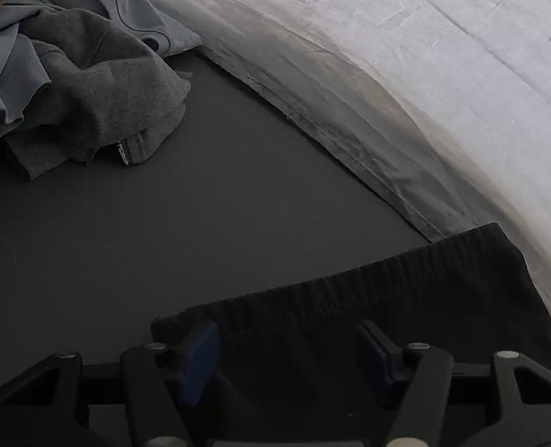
how far is it the dark grey table at pixel <78, 250> to the grey garment at pixel <107, 92>
(in inches)
around 3.7 inches
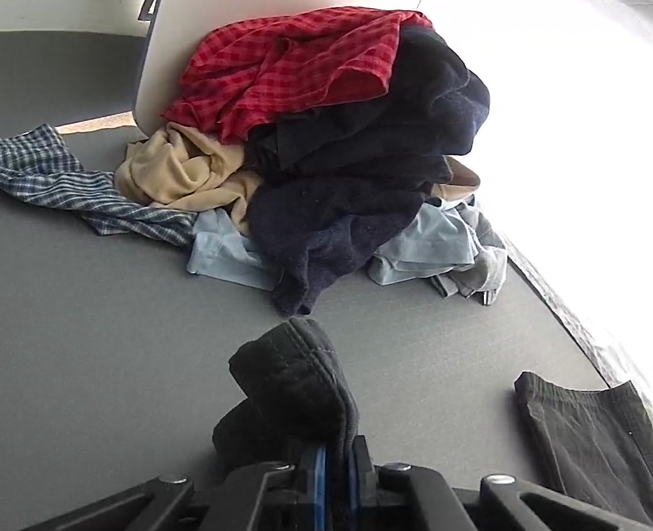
how far is it the point at <63, 511> to the point at <201, 308>
(in inches)
around 7.5 inches
